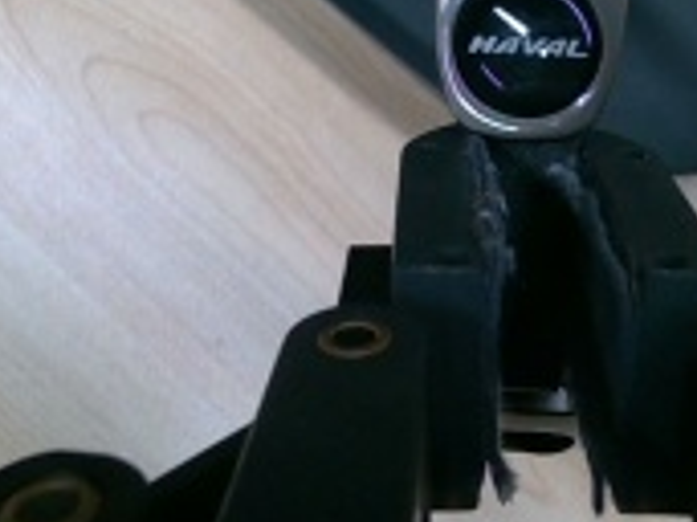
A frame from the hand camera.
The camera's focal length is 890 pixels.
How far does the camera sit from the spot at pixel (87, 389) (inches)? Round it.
10 inches
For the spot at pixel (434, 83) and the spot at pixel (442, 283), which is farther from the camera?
the spot at pixel (434, 83)
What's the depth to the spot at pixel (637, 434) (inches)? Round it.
3 inches
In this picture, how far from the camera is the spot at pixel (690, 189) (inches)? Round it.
9 inches
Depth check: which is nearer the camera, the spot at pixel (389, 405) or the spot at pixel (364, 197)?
the spot at pixel (389, 405)
